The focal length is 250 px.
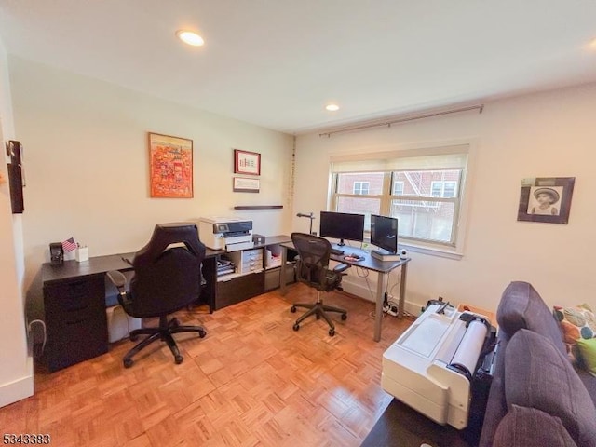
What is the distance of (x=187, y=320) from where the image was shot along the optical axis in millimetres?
2723

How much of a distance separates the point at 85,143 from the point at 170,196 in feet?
2.83

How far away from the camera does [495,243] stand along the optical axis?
2.46 m

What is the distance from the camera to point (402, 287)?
9.46 feet

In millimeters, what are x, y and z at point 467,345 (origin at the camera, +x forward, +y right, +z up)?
(1164, 787, -563)

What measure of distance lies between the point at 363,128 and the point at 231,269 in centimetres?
249

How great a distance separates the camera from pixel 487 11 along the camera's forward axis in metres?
1.28

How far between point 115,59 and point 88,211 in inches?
53.8

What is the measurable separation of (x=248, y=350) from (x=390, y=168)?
261 centimetres

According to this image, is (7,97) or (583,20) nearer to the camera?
(583,20)

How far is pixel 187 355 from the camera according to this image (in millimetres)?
2166

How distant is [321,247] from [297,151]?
2.20 meters

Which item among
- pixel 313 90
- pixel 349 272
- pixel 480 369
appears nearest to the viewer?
pixel 480 369

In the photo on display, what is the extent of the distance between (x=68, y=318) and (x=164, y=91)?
7.11 feet

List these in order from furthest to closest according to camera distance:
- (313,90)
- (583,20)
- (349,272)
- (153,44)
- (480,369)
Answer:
(349,272)
(313,90)
(153,44)
(583,20)
(480,369)

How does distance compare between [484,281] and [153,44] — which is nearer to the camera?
[153,44]

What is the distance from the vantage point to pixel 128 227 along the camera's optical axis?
103 inches

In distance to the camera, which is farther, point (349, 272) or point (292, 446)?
point (349, 272)

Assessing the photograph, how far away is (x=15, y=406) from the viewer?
159 centimetres

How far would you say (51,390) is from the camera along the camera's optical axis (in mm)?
1733

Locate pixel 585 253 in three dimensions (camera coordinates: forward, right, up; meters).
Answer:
(2.07, 2.36, -0.25)

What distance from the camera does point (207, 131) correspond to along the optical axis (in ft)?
10.2

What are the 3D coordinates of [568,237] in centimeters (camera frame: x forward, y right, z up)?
(212, 228, -11)
